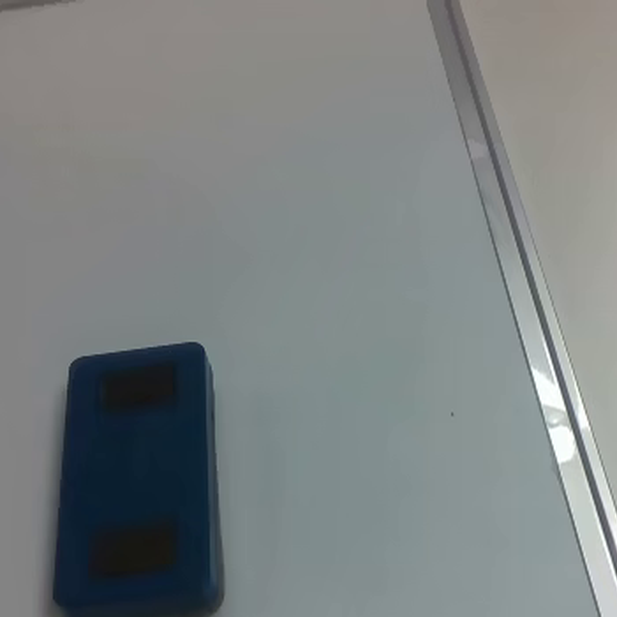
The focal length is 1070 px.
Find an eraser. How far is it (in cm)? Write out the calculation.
Location: (138, 489)
Edge pixels: (58, 494), (217, 486)
Size in the image = √((217 - 58)² + (494 - 486)²) = 159 px
Real size ≈ 5.5 cm
Depth = focal length · real size / size in the image = 1070 · 5.5 / 159 = 37.0 cm
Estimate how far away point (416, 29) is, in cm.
57.1
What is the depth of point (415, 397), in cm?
42.5
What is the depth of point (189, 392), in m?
0.41
